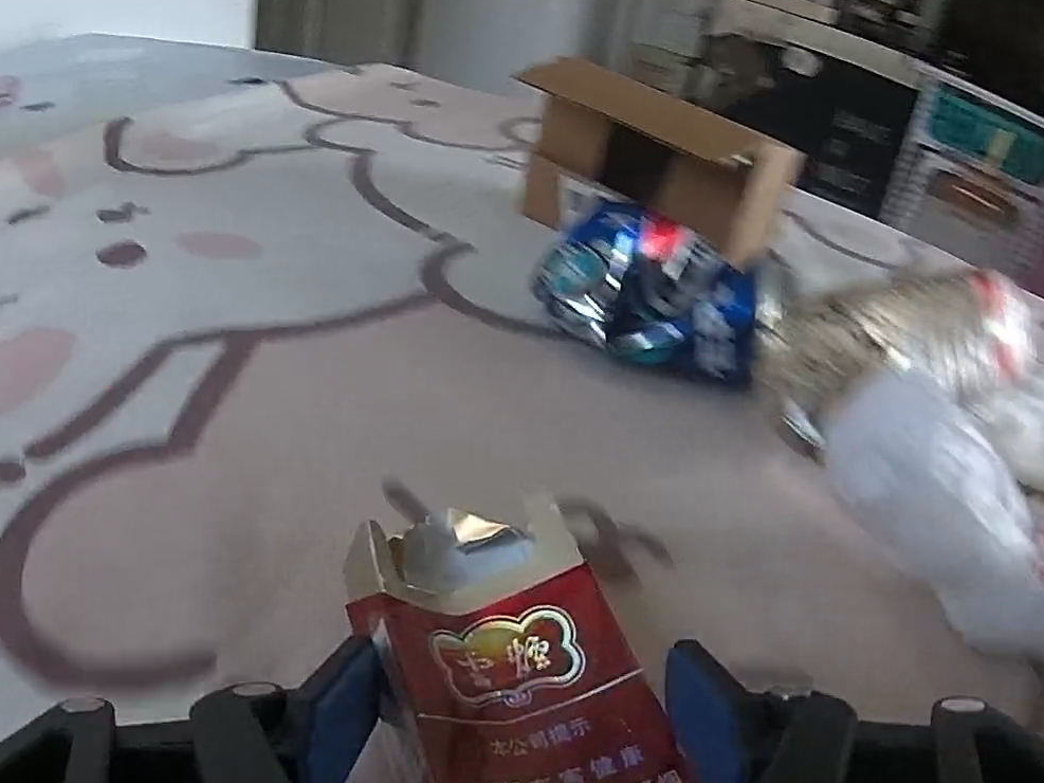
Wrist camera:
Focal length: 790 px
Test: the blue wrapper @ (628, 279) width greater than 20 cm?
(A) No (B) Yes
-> A
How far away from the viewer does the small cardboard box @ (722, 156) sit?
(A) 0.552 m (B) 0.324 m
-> B
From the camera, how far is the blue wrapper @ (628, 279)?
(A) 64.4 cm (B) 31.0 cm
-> B
